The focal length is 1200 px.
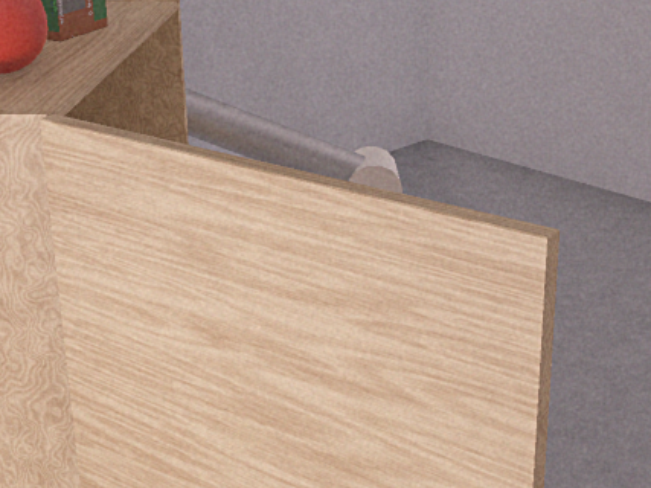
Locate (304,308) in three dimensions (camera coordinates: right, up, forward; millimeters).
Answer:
(-13, -40, 749)

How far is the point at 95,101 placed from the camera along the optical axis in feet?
4.152

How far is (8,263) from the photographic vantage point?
0.904 m

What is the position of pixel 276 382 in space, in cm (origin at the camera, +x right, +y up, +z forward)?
(-3.2, -9.0, 78.6)

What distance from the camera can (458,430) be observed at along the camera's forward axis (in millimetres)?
708

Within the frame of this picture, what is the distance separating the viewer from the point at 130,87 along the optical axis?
125.5 centimetres

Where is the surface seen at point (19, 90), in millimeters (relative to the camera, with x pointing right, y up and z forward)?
(-239, 120, 914)

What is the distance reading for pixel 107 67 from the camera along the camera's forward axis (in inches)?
38.79

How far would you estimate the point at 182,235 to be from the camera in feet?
2.606

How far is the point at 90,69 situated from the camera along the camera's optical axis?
3.175 ft

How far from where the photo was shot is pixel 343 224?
0.707 metres

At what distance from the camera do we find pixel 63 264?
884mm
